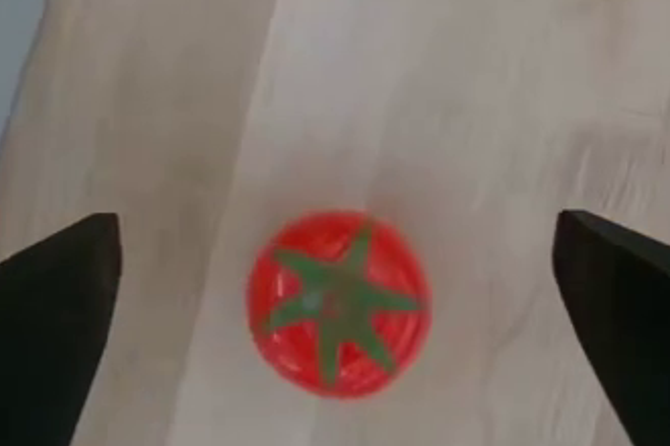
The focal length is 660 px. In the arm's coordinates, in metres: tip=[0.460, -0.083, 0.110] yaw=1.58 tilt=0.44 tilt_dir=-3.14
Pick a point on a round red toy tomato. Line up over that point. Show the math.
Round red toy tomato: at (336, 284)
Spot straight below the gripper: (310, 216)
Gap right in the image ≈ 0.006 m
Gap up in the image ≈ -0.017 m
Image right, in the arm's axes = (cos(yaw), sin(yaw)) = (cos(1.58), sin(1.58)) = (-0.009, 1.000)
Image up, in the arm's axes = (-sin(yaw), cos(yaw)) = (-1.000, -0.009)
Move = gap right · image right + gap up · image up = 0.006 · (-0.009, 1.000) + (-0.017) · (-1.000, -0.009) = (0.017, 0.006) m
Target = tip + move = (0.460, -0.083) + (0.017, 0.006) = (0.477, -0.077) m
Distance to move = √(0.017² + 0.006²) = 0.018 m
Already lined up (within 0.02 m)? 0.018 < 0.02, so yes
